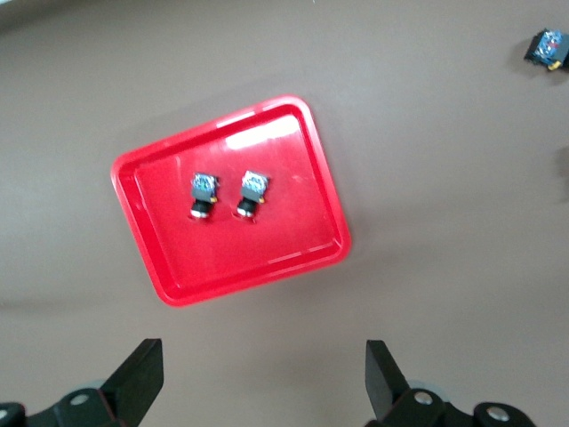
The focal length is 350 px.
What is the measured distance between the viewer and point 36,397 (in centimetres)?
67.1

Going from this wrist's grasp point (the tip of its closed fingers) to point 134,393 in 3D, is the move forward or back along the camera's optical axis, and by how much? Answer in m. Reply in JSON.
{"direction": "back", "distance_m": 0.041}

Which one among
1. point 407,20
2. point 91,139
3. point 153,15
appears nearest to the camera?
point 407,20

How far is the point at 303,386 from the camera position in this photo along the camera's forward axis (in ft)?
1.991

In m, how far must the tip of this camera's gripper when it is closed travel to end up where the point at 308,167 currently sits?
0.402

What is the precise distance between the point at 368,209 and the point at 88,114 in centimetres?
48.2

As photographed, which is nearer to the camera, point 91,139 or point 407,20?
point 407,20

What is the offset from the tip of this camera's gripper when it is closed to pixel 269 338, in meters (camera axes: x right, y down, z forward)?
(-0.020, 0.148, 0.433)

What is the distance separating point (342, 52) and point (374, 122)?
0.113 m

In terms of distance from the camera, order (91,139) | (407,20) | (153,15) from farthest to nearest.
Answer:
(91,139) > (153,15) > (407,20)

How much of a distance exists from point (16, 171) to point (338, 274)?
22.88 inches

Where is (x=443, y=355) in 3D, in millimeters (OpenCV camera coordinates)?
(260, 230, 570)

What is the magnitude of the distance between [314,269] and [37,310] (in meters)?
0.526

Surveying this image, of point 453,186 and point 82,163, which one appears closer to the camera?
point 453,186

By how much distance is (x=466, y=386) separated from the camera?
1.887 feet

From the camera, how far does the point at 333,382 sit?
0.599 metres

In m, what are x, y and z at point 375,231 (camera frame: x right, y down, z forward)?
(0.140, 0.023, 0.547)

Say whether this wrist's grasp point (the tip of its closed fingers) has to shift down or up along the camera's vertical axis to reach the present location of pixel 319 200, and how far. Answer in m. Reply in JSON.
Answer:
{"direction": "up", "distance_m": 0.089}

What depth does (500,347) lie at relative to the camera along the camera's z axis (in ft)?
1.829

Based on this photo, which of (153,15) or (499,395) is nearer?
(153,15)

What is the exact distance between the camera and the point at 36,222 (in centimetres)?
60.7

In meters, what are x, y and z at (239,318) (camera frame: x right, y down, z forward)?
(-0.083, 0.176, 0.598)

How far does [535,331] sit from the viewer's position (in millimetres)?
547

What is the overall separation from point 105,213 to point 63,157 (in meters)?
0.116

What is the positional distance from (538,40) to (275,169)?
401 mm

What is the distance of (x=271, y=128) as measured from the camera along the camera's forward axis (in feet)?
1.751

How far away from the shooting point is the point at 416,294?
55.7cm
